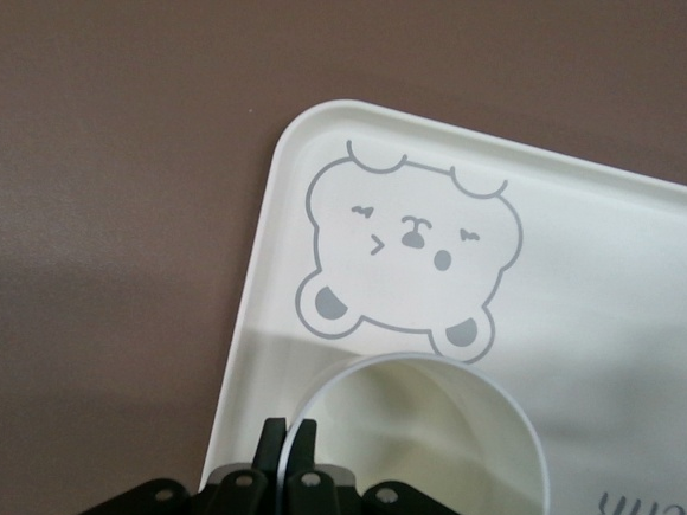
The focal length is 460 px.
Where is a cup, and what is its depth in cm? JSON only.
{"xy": [417, 419], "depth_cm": 20.0}
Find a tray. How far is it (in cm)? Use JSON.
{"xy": [415, 233], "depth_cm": 21.1}
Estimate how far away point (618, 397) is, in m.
0.219
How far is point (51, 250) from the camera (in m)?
0.199
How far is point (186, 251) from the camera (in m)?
0.204
